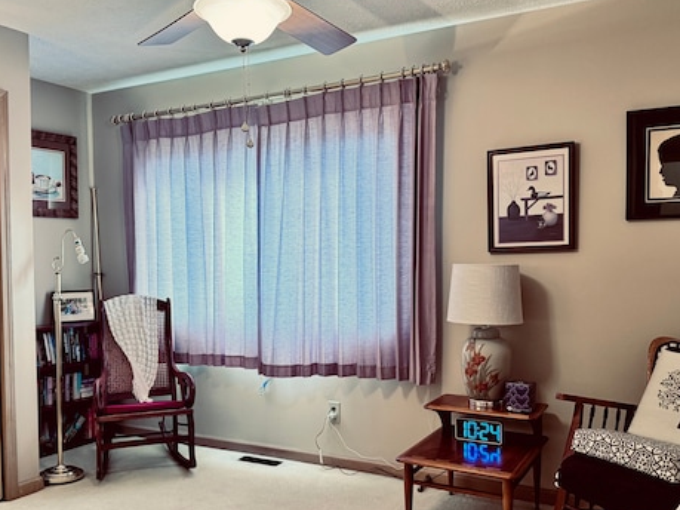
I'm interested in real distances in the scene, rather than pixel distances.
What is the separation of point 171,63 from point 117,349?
1917 mm

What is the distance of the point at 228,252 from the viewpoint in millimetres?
4264

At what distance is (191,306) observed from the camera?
14.3ft

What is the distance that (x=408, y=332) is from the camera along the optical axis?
369cm

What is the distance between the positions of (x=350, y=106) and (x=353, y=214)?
0.65m

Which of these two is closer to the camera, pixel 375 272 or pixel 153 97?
pixel 375 272

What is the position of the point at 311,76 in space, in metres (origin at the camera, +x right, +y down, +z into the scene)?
(-0.18, -1.12, 4.06)

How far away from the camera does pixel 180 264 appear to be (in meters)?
4.41

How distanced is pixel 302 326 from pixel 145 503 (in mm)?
1359

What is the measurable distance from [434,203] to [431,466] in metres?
1.49

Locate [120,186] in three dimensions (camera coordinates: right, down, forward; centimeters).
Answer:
(-164, -51, 474)

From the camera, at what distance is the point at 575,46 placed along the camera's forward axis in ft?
11.2

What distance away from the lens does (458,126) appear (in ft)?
12.1

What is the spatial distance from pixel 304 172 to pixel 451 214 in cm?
96

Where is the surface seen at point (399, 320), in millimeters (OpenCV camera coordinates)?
(343, 385, 3683)

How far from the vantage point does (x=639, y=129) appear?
3.25 meters

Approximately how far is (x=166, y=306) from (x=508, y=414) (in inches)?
92.2

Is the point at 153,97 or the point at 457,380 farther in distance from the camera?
the point at 153,97

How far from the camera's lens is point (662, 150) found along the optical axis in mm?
3201

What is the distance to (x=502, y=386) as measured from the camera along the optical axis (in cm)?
327

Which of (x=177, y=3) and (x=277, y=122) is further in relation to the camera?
(x=277, y=122)
